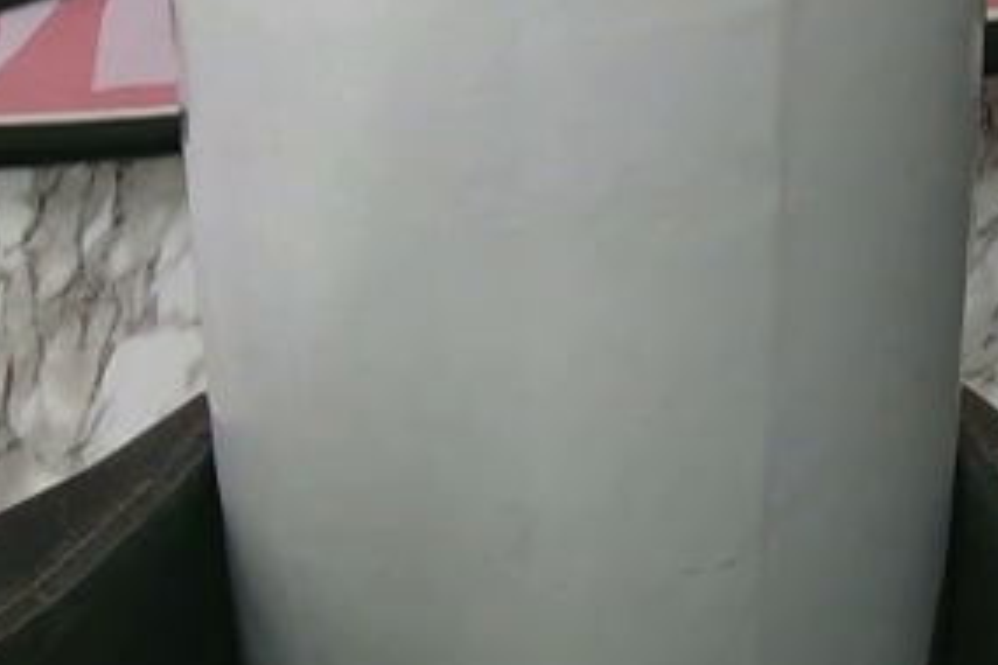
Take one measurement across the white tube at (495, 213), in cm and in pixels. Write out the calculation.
Physical span ≈ 5.4 cm
Opposite edges: (194, 213), (964, 213)
Apparent span = 964 - 194 = 770 px
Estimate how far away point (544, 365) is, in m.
0.08
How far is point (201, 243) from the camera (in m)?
0.10
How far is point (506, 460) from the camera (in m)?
0.09
